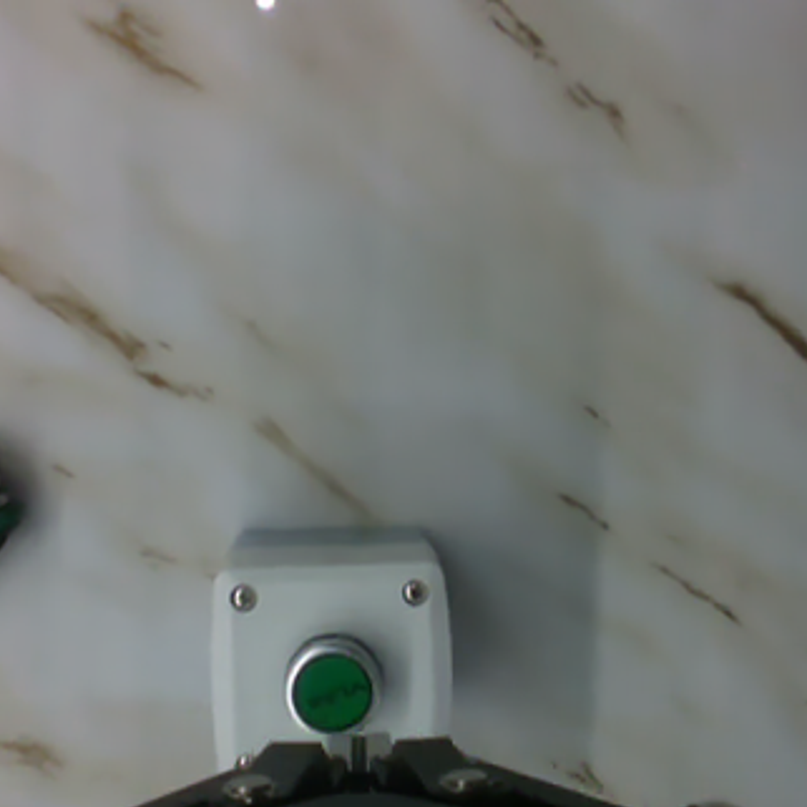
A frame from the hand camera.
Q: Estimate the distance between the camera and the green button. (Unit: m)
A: 0.327
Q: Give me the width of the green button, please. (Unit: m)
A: 0.022
